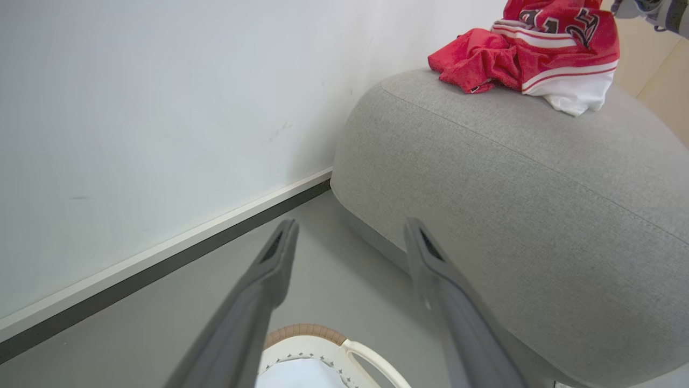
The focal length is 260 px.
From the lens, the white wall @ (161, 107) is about 0.319 meters away.
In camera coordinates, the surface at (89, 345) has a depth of 0.354 meters.
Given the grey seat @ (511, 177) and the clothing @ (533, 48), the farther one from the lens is the clothing.
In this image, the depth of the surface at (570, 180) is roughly 0.293 meters.
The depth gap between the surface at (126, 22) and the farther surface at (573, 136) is 0.075 meters.
